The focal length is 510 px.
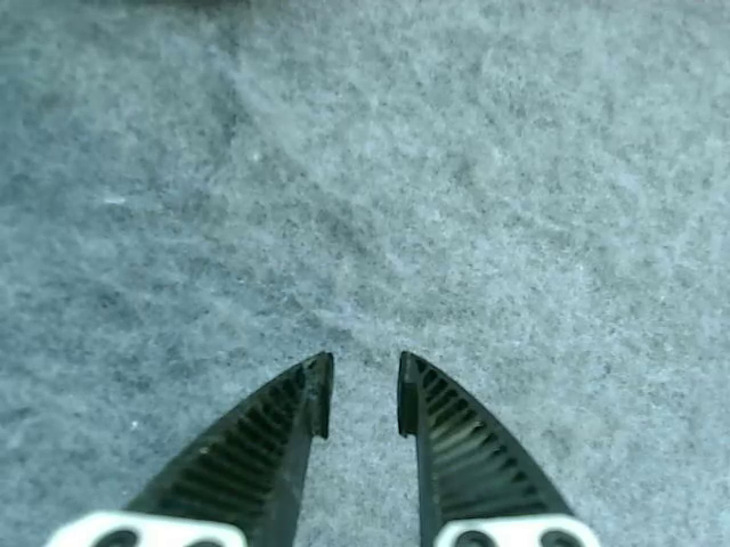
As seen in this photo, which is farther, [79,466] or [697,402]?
[697,402]

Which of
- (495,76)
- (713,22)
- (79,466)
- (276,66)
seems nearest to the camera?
(79,466)

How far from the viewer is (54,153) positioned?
0.419 ft

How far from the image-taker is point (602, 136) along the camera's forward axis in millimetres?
179

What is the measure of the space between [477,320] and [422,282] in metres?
0.021

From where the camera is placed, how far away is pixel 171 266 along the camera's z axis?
132 mm

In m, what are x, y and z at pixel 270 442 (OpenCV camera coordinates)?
(-0.019, 0.030, 0.093)

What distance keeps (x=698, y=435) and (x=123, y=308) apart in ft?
0.589

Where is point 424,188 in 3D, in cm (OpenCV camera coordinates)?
(1.4, -2.6, 15.5)

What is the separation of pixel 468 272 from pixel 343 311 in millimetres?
40

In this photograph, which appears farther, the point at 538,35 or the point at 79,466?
the point at 538,35

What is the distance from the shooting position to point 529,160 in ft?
0.552

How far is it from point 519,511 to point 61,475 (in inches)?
4.04

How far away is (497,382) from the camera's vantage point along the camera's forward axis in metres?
0.153

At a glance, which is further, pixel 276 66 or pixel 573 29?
pixel 573 29

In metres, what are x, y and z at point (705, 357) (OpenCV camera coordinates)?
(0.112, 0.028, 0.176)

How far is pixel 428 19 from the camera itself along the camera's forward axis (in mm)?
166

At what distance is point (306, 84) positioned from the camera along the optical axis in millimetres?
149

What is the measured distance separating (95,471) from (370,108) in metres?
0.120

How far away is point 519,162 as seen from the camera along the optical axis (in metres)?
0.167

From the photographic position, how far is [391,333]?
5.73 inches

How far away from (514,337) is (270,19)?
11.8 cm

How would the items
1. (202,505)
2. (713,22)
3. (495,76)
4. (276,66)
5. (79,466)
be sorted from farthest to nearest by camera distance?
(713,22), (495,76), (276,66), (79,466), (202,505)
